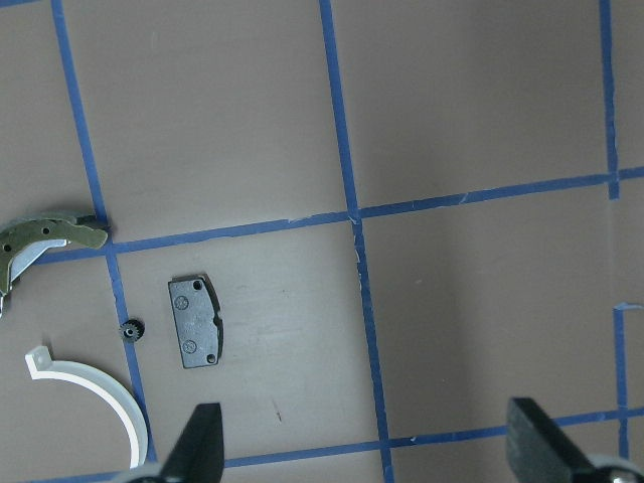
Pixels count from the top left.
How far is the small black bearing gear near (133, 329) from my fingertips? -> ~352 millimetres
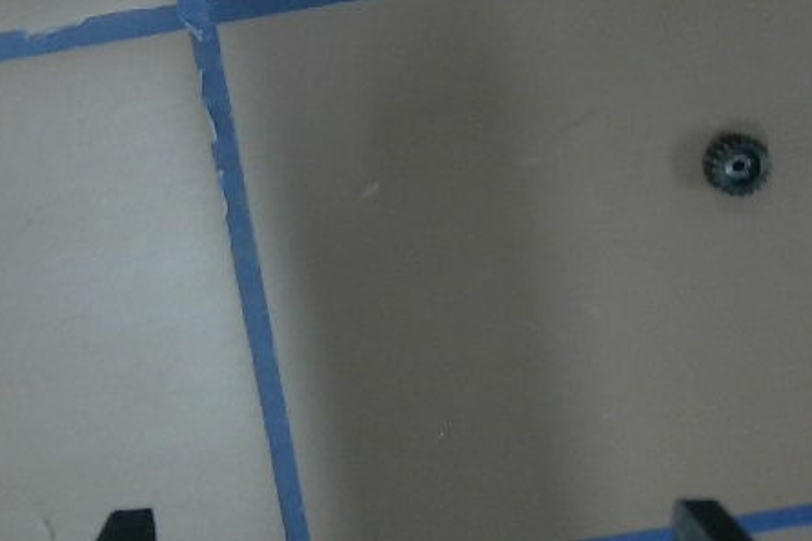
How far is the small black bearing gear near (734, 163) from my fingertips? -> ~216 millimetres
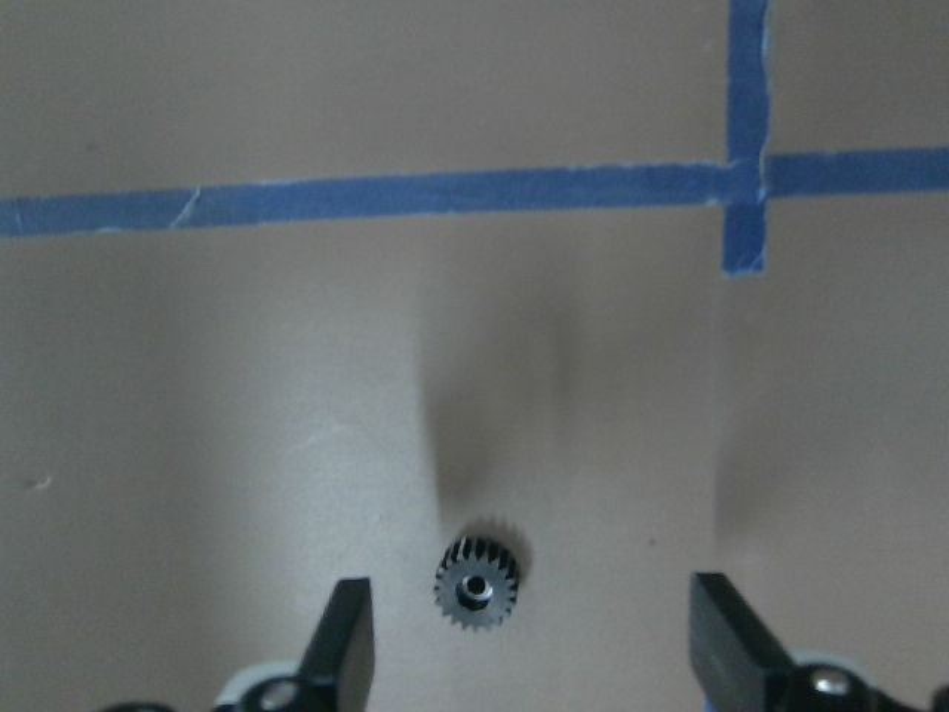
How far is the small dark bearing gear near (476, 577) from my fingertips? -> ~24 millimetres
